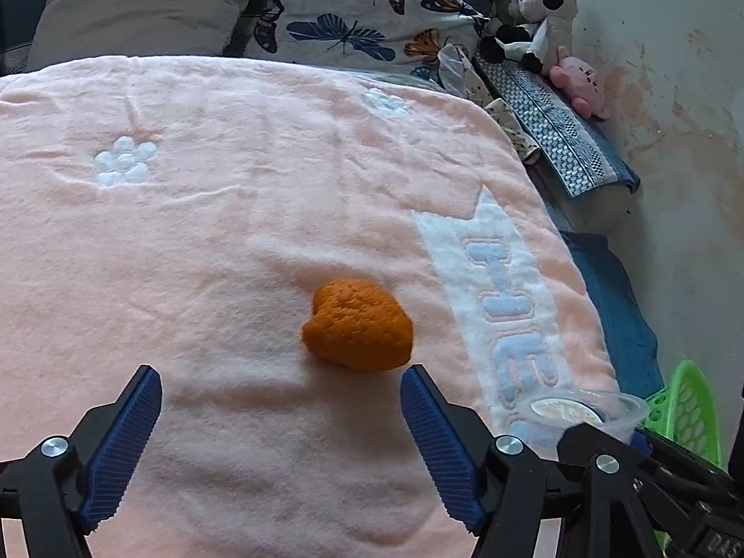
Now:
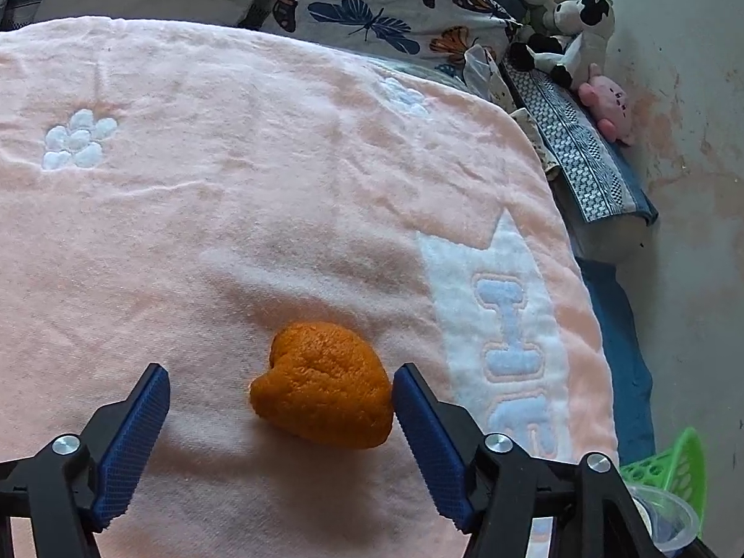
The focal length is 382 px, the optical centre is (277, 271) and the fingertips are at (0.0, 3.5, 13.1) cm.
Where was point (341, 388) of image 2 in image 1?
[369, 318]
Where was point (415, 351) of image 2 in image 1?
[423, 299]
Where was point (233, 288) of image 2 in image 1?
[277, 262]
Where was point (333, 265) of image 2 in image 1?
[350, 240]
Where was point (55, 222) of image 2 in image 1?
[121, 226]
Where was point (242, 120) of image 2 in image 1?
[260, 136]
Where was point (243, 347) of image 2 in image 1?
[291, 305]
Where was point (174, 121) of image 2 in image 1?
[204, 140]
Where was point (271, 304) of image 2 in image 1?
[308, 271]
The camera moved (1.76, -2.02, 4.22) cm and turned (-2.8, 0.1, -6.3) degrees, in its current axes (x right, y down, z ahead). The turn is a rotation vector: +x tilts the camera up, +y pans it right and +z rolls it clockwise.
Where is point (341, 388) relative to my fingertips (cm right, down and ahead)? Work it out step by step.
Same point in image 1: (369, 318)
Lens distortion: small
Corrected for the turn = (369, 318) rotated by (2.8, -0.1, 6.3) degrees = (363, 309)
Parallax in y = 309 - 388 = -79 px
Pixels from centre = 309 - 271 = 38 px
Depth = (focal length · move down - pixels from centre · move ahead) / parallax = (382 · (-2.02) - 38 · 4.22) / (-79) = (-771.64 - 160.36) / (-79) = -932 / (-79) = 11.8 cm
Right of the camera ≈ 2.0 cm
Down from the camera ≈ 3.8 cm
Offset = (right, down, depth) - fingertips = (2.0, 3.8, 11.8) - (0.0, 3.5, 13.1) = (2.0, 0.3, -1.3) cm
Would closing now pinch that exact spot? maybe
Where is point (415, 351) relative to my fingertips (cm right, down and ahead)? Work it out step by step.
Same point in image 1: (423, 299)
Lens distortion: small
Corrected for the turn = (423, 299) rotated by (2.8, -0.1, 6.3) degrees = (419, 296)
Parallax in y = 296 - 351 = -55 px
Pixels from centre = 296 - 271 = 25 px
Depth = (focal length · move down - pixels from centre · move ahead) / parallax = (382 · (-2.02) - 25 · 4.22) / (-55) = (-771.64 - 105.5) / (-55) = -877.14 / (-55) = 15.9 cm
Right of the camera ≈ 6.1 cm
Down from the camera ≈ 3.6 cm
Offset = (right, down, depth) - fingertips = (6.1, 3.6, 15.9) - (0.0, 3.5, 13.1) = (6.1, 0.1, 2.8) cm
Would closing now pinch that exact spot? no
